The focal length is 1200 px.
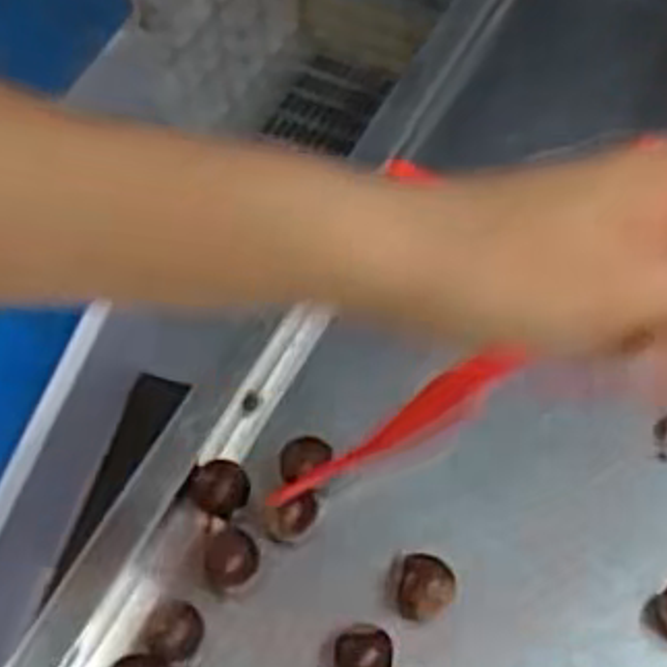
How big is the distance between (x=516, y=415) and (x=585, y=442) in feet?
0.10

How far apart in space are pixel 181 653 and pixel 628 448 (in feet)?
0.66

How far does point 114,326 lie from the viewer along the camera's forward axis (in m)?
1.43

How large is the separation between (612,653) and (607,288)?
23.9 centimetres

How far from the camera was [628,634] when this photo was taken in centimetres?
47.9

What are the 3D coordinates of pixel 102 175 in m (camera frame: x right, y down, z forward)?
(-0.063, -0.043, 0.324)

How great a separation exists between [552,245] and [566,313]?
17 mm

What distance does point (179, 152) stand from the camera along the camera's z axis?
0.33 m

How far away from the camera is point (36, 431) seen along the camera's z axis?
4.691 feet

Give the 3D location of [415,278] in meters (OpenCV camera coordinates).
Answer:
(0.020, -0.014, 0.301)

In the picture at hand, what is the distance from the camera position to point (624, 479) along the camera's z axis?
20.09 inches

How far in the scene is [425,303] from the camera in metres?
0.31

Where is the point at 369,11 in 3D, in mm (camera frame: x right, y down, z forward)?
(47, -419, 1534)

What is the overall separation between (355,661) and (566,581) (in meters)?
0.09

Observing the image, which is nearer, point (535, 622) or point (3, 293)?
point (3, 293)

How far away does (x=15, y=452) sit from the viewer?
4.651ft

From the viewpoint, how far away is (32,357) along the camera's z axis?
4.756 feet

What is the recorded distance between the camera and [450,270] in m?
0.29
